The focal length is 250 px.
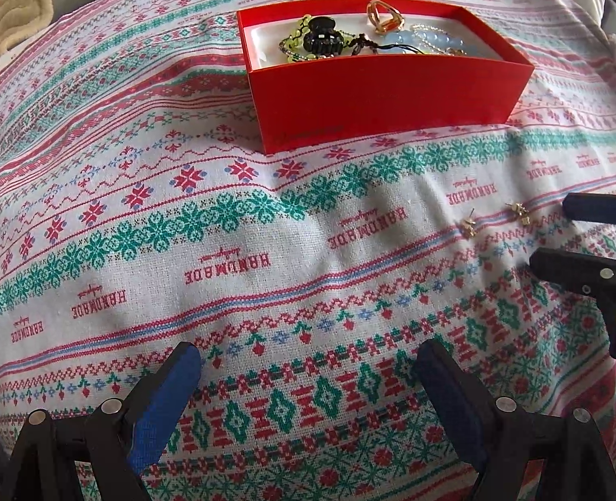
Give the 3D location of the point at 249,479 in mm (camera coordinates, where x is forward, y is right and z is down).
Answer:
(89, -23, 90)

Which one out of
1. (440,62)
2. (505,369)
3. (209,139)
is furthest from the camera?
(209,139)

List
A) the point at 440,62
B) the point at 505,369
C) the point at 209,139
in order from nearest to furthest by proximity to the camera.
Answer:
1. the point at 505,369
2. the point at 440,62
3. the point at 209,139

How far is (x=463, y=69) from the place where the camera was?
0.413 ft

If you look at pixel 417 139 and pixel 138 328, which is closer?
pixel 138 328

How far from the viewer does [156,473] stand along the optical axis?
90mm

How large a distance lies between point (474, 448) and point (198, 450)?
10.2 centimetres

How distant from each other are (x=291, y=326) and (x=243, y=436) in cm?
5.0

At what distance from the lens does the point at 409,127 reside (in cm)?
16.6

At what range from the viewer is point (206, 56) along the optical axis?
0.189m

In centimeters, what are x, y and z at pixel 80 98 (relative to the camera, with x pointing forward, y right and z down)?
(18.8, -21.4, -14.4)

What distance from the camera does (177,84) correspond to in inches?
7.23

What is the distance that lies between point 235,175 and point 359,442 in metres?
0.134

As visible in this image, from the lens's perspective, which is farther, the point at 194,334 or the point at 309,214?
the point at 309,214

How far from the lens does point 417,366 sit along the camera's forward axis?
107 mm

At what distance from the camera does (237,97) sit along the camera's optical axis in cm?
18.7

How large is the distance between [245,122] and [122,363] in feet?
0.508

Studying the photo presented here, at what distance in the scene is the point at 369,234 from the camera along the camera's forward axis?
142 millimetres

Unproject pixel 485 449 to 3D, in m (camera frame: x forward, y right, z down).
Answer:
(0.051, 0.045, 0.050)

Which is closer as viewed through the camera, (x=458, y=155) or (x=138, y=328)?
(x=138, y=328)

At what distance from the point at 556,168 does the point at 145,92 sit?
308 millimetres

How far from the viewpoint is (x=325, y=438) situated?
0.315 ft

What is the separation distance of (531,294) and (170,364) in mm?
169
